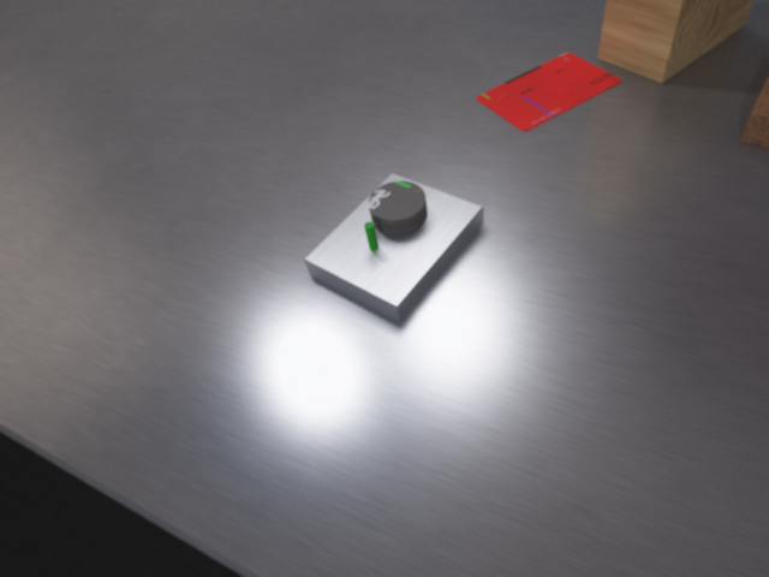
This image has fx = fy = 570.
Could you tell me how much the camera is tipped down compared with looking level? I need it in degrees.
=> 50
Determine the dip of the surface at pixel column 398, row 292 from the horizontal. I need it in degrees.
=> 1
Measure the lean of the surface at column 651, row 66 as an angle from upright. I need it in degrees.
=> 0
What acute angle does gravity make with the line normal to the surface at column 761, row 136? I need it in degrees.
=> 90
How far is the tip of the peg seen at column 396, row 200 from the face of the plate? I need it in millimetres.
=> 12
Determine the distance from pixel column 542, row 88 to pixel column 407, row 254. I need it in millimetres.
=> 185
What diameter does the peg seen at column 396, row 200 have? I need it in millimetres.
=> 32
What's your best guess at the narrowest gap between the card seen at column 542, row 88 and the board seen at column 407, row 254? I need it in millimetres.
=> 85
